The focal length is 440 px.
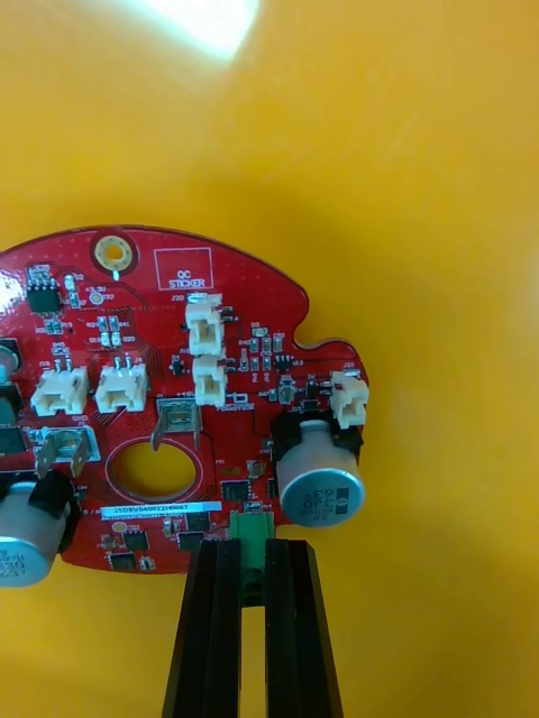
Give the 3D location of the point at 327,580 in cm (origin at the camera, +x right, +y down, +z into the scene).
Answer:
(1.9, 6.3, 12.0)

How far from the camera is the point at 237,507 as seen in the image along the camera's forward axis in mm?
100

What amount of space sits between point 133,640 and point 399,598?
78mm

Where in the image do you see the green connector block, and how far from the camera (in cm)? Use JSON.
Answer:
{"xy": [250, 527], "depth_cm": 9.5}

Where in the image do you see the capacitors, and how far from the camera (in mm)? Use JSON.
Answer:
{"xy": [321, 494], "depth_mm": 80}

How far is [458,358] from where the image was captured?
0.317 ft

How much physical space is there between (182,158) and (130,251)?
0.023 m

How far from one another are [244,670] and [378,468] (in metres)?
0.080

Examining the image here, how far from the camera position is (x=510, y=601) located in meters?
0.125

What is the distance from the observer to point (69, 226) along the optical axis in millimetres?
85

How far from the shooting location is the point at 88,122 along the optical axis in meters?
0.078

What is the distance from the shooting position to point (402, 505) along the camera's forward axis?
0.111m

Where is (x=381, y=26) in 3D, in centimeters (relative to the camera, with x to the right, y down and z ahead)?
(2.1, -5.5, 7.4)

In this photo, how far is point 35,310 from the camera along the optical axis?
0.247 ft

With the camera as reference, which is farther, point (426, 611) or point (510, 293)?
point (426, 611)

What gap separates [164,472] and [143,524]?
0.015 metres

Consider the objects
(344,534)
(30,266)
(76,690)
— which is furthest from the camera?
(76,690)

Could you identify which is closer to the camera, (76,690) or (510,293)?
(510,293)

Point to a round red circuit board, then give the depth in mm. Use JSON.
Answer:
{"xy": [167, 370], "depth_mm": 82}

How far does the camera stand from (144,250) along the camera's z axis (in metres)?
0.071
